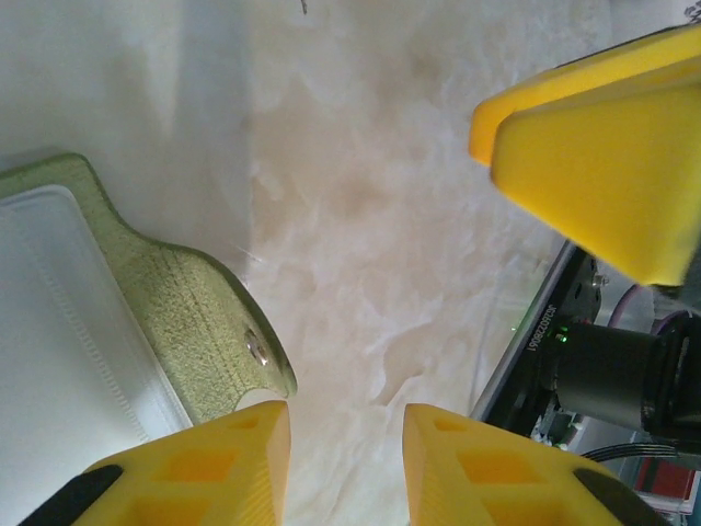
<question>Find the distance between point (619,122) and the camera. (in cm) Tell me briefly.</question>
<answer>Roughly 6.8 cm.</answer>
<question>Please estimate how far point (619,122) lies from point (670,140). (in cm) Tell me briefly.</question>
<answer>Looks like 0.8 cm.</answer>
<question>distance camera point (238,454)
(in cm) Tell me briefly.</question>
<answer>Approximately 6.9 cm.</answer>
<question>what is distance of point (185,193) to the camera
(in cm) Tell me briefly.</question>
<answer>Roughly 11.6 cm from the viewpoint.</answer>
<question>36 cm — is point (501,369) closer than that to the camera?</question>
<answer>yes</answer>
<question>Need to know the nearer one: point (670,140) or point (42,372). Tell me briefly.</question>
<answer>That would be point (670,140).</answer>
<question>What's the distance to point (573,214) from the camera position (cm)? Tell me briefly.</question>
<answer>Somewhere near 7.7 cm.</answer>
